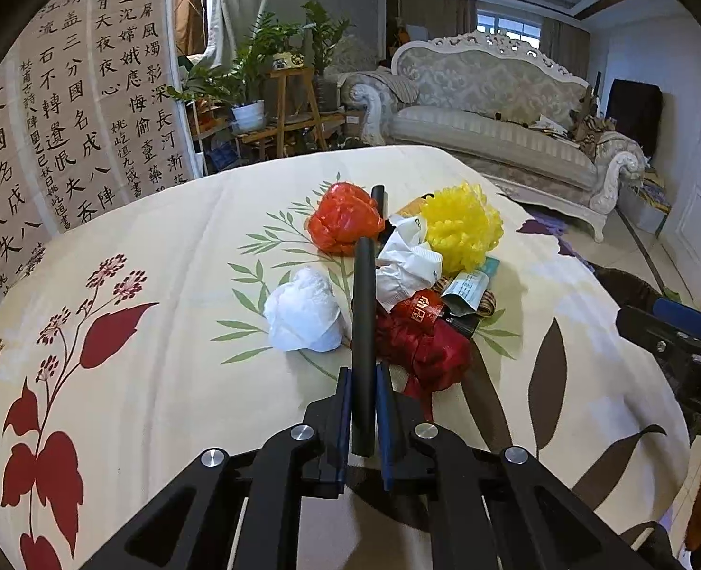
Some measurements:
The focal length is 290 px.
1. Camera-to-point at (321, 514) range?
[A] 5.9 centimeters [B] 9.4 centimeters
[B] 9.4 centimeters
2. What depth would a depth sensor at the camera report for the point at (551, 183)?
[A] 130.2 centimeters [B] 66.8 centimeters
[A] 130.2 centimeters
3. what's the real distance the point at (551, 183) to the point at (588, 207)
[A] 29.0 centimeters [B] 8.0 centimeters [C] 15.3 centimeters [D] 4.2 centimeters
[A] 29.0 centimeters
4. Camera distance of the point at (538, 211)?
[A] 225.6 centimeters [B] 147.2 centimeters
[B] 147.2 centimeters
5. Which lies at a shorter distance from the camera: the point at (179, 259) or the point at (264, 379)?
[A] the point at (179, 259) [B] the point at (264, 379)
[B] the point at (264, 379)
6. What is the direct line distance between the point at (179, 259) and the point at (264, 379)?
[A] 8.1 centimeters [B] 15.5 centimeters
[B] 15.5 centimeters
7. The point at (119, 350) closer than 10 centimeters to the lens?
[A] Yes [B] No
[B] No
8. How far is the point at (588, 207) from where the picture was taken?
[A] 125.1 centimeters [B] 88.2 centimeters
[A] 125.1 centimeters
